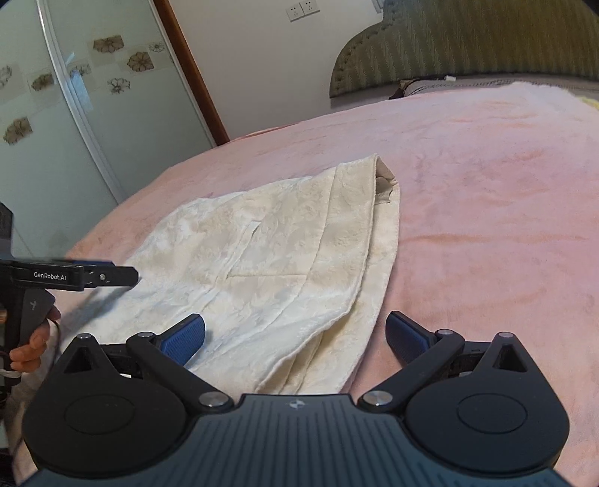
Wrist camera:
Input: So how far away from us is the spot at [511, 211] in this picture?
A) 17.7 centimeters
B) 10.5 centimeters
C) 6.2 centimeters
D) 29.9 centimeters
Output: A
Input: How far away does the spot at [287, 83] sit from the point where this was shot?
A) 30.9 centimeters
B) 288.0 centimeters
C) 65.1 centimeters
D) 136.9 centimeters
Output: D
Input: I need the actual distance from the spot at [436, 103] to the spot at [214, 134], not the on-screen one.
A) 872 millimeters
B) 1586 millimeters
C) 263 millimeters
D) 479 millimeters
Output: B
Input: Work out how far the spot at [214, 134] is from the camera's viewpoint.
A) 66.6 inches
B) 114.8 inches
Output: A
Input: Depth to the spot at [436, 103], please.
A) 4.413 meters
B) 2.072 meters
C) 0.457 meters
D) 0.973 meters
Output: C
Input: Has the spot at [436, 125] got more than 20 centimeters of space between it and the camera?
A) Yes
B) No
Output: A
